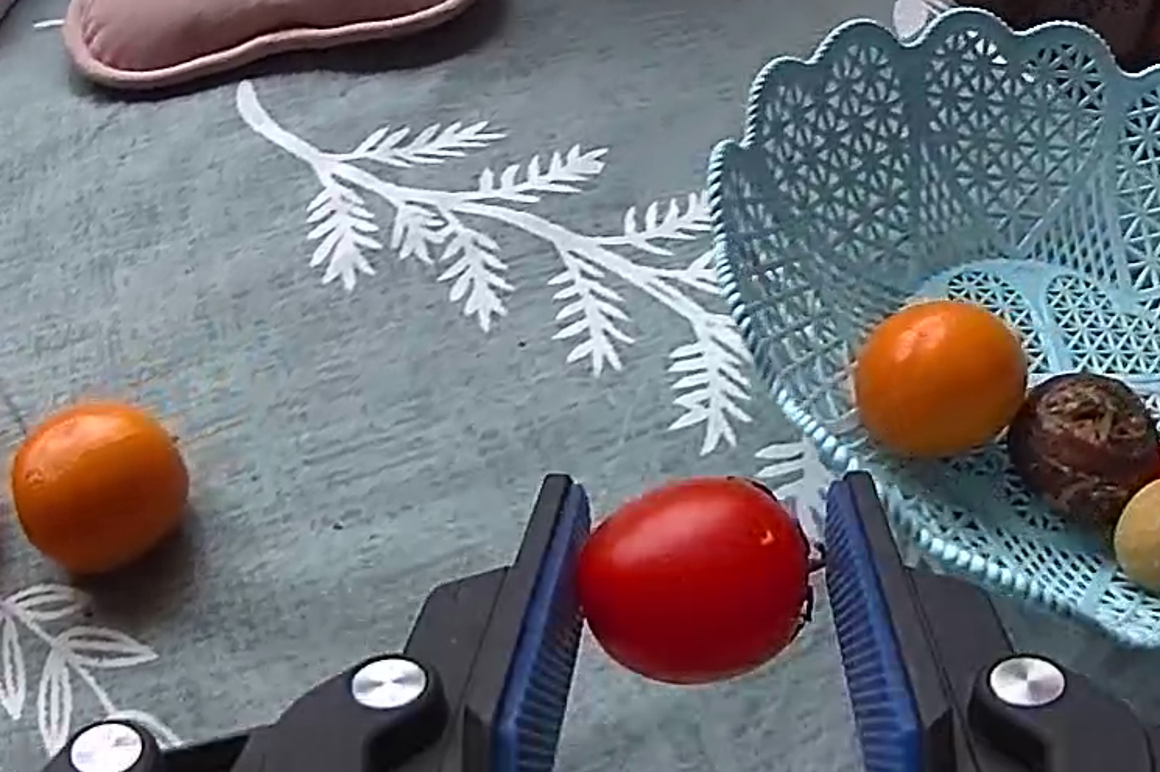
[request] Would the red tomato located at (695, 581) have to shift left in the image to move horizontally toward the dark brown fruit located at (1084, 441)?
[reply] No
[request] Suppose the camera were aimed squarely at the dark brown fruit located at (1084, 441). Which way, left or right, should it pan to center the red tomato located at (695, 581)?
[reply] Left
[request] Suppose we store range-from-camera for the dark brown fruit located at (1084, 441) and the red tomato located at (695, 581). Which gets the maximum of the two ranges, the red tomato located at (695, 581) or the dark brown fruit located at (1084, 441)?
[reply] The dark brown fruit
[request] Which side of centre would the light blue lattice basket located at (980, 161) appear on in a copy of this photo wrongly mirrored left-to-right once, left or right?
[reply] Left
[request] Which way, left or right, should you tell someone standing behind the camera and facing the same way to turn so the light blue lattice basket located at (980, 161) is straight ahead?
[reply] Right
